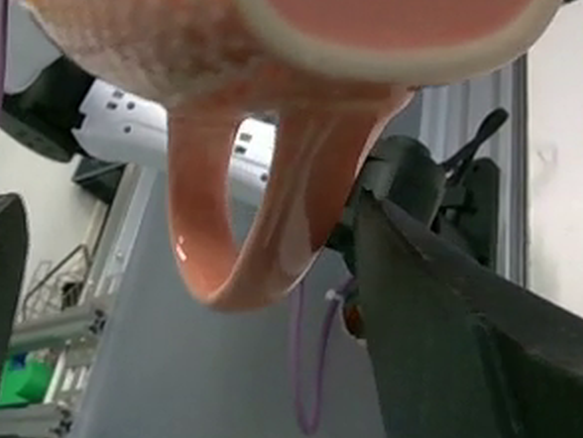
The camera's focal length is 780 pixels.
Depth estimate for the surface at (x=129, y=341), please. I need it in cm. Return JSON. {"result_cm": 87}
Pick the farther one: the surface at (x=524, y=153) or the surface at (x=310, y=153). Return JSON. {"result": "surface at (x=524, y=153)"}
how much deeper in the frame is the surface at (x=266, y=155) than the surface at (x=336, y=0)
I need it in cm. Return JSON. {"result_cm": 44}
